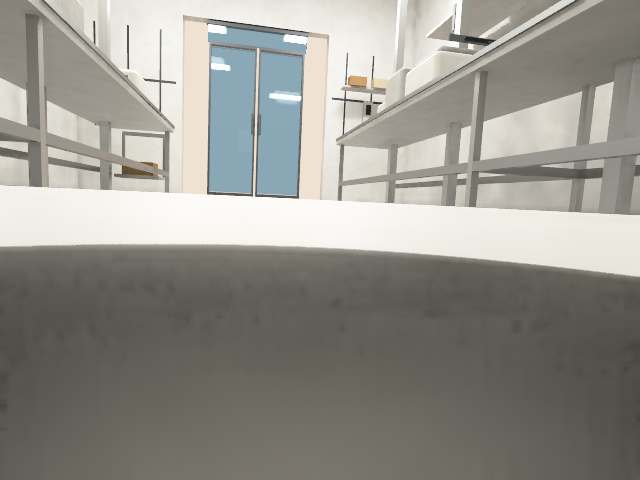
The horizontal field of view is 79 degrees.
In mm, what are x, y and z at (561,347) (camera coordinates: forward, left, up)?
(149, -93, -42)

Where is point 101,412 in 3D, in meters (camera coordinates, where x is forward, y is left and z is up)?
(0.091, 0.052, -0.041)

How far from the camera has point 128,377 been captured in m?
0.109

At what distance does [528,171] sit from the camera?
2.452 meters

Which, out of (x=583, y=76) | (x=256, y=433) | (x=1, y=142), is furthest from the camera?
(x=1, y=142)

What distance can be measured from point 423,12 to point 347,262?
26.028ft

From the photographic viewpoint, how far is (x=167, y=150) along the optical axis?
5.165m

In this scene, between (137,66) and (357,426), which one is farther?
(137,66)

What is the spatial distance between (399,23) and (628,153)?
4.570m

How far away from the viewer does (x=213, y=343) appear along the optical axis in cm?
13.7

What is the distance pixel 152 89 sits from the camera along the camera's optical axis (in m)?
6.449

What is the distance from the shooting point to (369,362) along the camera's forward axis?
0.127 m

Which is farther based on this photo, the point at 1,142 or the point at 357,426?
the point at 1,142

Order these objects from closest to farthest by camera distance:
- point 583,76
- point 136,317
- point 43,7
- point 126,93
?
point 136,317
point 43,7
point 583,76
point 126,93

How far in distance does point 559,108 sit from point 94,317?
4.650m

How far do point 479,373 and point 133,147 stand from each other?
730.0 cm

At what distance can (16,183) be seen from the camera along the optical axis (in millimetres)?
4655

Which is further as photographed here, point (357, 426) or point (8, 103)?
point (8, 103)

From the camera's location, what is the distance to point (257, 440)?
8.4cm

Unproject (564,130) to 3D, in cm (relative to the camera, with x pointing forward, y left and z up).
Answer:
(378.4, -240.0, 107.5)

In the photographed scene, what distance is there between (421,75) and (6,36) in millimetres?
2860

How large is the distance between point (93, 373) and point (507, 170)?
2.668 metres

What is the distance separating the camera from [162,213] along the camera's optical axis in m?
0.045
